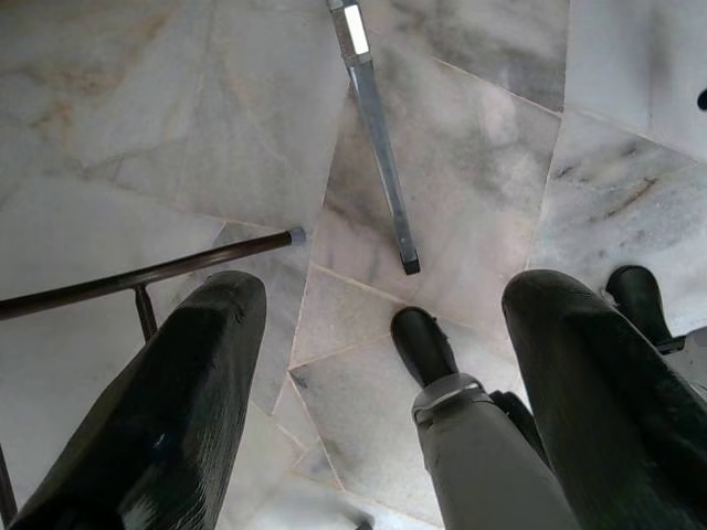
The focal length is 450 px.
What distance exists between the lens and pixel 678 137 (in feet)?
2.065

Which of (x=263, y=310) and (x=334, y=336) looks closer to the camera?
(x=263, y=310)

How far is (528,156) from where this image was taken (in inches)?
25.43

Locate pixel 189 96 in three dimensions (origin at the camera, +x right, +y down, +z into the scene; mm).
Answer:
(-257, -256, 681)

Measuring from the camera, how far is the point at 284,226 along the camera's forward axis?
2.223ft

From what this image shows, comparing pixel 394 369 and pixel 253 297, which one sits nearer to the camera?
pixel 253 297

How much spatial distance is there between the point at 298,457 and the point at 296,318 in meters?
0.214

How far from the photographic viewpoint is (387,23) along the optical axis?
0.652m

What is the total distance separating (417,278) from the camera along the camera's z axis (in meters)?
0.664

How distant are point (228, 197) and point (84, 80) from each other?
29.3 centimetres

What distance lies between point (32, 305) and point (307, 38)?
49.9 cm

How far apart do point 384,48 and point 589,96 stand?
0.298 m

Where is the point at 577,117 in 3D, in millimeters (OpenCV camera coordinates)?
(308, -210, 639)

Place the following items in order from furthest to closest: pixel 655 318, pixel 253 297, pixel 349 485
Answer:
pixel 349 485 > pixel 655 318 > pixel 253 297

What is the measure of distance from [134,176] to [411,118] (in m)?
0.431

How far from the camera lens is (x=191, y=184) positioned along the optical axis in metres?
0.687

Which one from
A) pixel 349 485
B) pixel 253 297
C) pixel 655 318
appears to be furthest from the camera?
pixel 349 485

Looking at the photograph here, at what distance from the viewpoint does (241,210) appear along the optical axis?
68.2 centimetres

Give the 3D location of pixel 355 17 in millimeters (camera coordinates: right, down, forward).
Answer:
(-3, -162, 293)

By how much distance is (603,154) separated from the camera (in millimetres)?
638

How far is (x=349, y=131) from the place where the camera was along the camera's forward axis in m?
0.663

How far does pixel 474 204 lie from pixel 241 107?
1.227 ft
